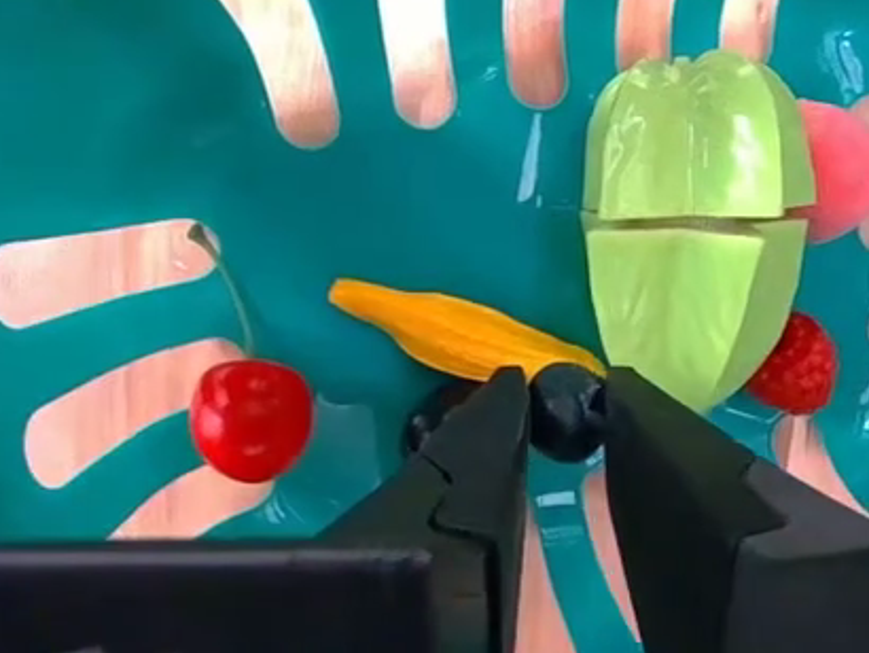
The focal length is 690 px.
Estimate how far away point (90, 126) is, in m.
0.145
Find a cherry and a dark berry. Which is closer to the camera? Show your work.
Cherry: at (251, 418), depth ≈ 14.0 cm
Dark berry: at (566, 406), depth ≈ 10.6 cm
Depths: 10.6 < 14.0
Answer: dark berry
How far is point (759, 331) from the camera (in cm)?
13.8
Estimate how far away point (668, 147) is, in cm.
12.9
